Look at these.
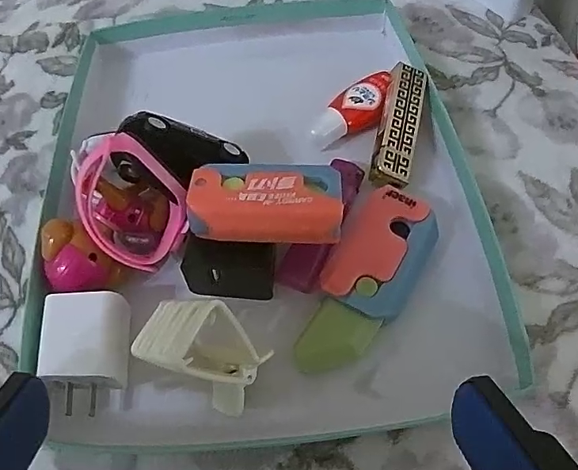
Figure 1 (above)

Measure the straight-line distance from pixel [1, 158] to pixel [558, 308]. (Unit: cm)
I get 37.7 centimetres.

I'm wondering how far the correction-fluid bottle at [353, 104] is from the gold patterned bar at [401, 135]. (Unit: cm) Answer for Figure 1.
Roughly 3.8 centimetres.

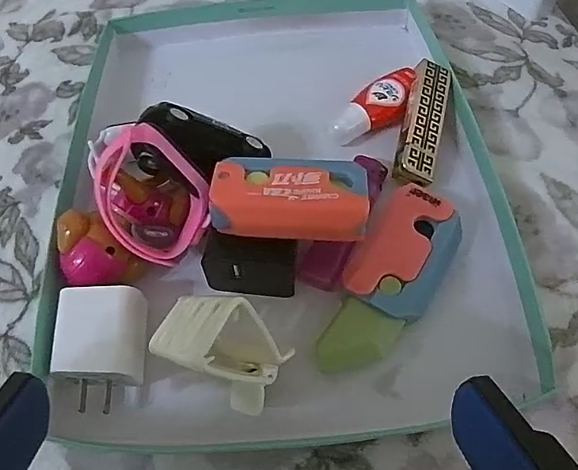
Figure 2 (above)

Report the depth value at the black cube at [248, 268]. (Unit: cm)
Around 22.4 centimetres.

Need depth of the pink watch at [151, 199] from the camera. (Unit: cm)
Roughly 23.3 centimetres.

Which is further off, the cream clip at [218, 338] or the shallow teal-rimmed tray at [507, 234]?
I think the shallow teal-rimmed tray.

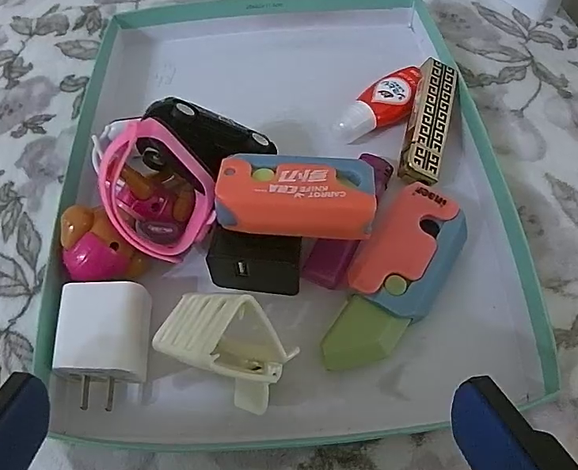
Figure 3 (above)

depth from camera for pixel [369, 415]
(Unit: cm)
That's 20.9 centimetres.

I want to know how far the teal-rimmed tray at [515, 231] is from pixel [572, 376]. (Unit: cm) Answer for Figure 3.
It comes to 8.2 centimetres.

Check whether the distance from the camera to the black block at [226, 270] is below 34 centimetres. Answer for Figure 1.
Yep.

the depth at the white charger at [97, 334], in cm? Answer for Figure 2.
About 20.4 centimetres.

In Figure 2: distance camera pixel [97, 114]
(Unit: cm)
The depth is 29.4 centimetres.

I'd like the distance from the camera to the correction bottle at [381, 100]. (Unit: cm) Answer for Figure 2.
Looks like 28.2 centimetres.

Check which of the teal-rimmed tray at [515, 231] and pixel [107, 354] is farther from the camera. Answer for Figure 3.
The farther one is the teal-rimmed tray at [515, 231].

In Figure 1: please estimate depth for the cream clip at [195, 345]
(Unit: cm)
The depth is 18.0 centimetres.

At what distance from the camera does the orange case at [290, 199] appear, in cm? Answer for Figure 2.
It's about 20.8 centimetres away.

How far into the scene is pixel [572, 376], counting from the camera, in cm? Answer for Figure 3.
That's 21.4 centimetres.

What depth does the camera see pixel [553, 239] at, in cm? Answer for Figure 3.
Around 25.5 centimetres.

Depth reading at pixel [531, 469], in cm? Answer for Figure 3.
It's roughly 7.3 centimetres from the lens.

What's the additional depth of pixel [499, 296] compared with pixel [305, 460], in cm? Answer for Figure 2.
Around 3.5 centimetres, I think.

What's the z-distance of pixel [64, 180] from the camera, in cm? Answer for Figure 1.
Pixel [64, 180] sits about 26.8 centimetres away.

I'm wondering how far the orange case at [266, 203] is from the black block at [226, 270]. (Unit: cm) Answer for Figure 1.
roughly 3.8 centimetres

